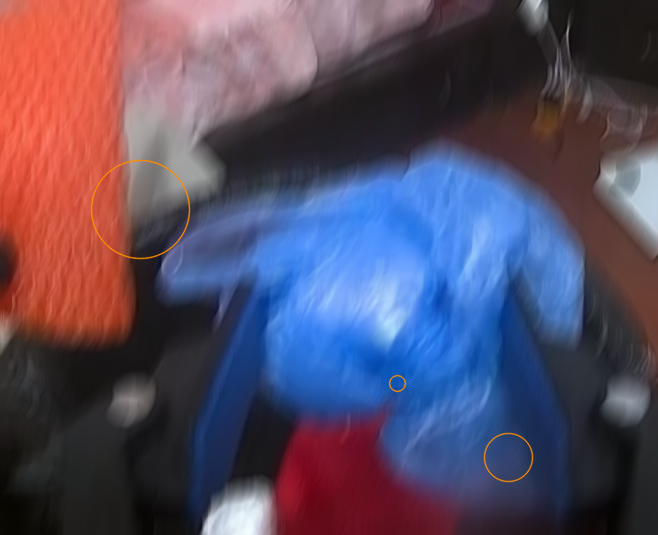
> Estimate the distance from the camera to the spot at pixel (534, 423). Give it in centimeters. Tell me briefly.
8.6 cm, roughly.
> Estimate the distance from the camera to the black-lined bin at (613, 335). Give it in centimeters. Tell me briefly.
I'd estimate 24.2 cm.
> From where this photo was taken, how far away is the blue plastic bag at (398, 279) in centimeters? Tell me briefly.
Roughly 11.4 cm.
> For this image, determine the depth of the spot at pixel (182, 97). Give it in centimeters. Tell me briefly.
Estimated at 90.9 cm.
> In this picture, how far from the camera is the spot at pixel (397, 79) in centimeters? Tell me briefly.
112.1 cm.
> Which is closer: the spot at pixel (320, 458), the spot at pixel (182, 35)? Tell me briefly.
Pretty sure it's the spot at pixel (320, 458).
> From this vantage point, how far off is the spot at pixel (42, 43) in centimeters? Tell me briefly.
Roughly 16.4 cm from the viewpoint.
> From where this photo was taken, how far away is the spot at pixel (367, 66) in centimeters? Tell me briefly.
Depth: 107.5 cm.
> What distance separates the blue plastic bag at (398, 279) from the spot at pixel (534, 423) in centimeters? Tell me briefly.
That's roughly 4.1 cm.
